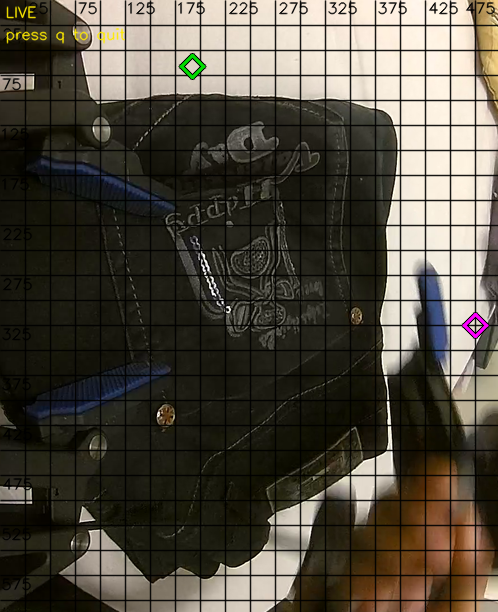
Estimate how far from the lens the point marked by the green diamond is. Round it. roughly 13 cm
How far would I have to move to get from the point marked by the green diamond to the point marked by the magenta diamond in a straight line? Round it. roughly 92 cm
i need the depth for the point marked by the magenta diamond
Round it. roughly 79 cm
